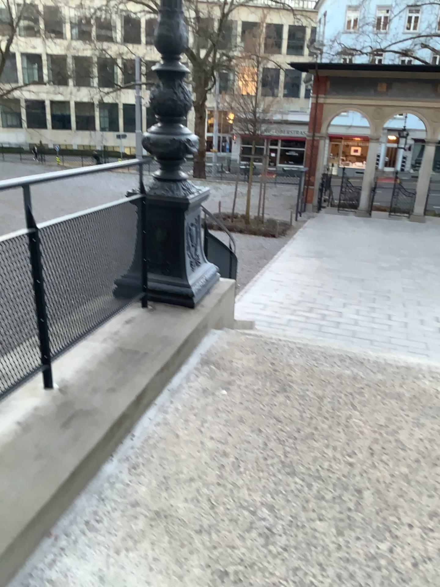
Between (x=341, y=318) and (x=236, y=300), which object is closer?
(x=341, y=318)

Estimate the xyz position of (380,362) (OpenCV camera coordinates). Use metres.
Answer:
(1.04, 0.48, 3.12)

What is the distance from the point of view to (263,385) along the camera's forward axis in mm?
2811

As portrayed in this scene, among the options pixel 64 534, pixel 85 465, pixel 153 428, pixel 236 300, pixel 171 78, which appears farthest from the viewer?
pixel 236 300

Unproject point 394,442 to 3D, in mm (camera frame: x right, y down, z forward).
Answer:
(852, 757, 2357)

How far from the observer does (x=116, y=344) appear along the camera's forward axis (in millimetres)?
2842

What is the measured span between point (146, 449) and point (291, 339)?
1540 millimetres

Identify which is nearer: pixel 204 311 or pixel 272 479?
pixel 272 479

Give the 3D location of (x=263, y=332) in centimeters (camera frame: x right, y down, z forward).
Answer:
(33, 34, 359)

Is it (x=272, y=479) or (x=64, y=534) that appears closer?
(x=64, y=534)

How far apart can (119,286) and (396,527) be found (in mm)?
2029

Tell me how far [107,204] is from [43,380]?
1058 mm

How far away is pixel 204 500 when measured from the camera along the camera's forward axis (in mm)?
1955

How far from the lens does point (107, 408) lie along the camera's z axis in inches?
89.0

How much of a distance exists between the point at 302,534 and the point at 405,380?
56.2 inches

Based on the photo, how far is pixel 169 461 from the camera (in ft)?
7.11

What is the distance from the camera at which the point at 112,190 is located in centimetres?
278

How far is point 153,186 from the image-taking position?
330cm

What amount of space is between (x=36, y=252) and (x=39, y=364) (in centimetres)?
53

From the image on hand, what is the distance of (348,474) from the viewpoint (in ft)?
7.00

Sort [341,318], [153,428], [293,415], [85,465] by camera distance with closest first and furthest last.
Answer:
[85,465] < [153,428] < [293,415] < [341,318]

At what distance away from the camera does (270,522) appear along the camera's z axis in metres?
1.86

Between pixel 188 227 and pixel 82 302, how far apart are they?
3.83 ft
